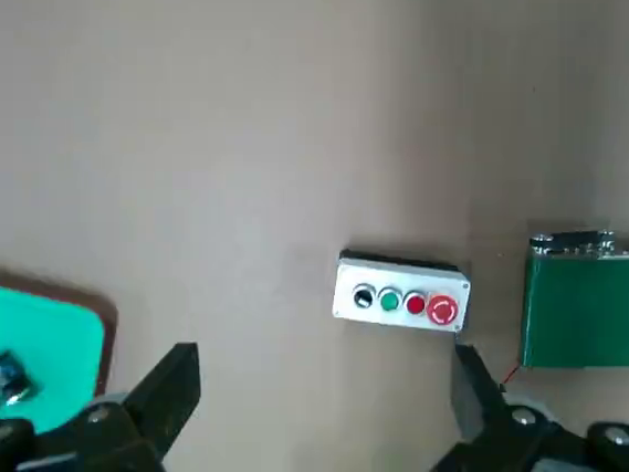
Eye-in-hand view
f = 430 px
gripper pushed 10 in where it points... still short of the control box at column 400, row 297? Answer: Yes
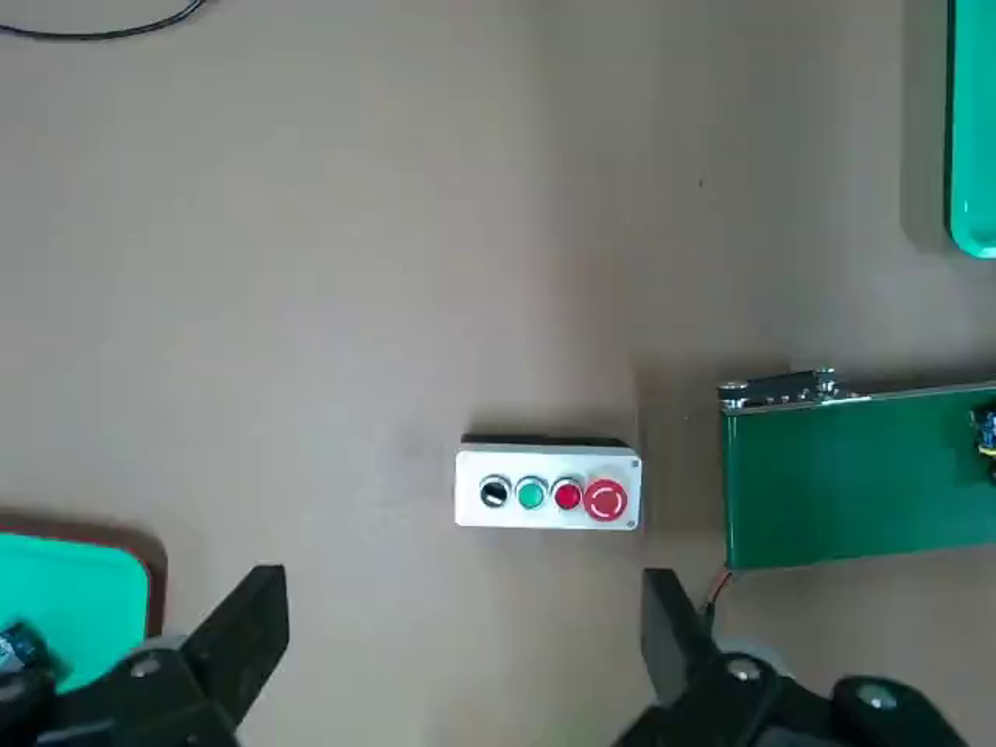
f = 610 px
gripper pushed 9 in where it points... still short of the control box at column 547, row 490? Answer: Yes
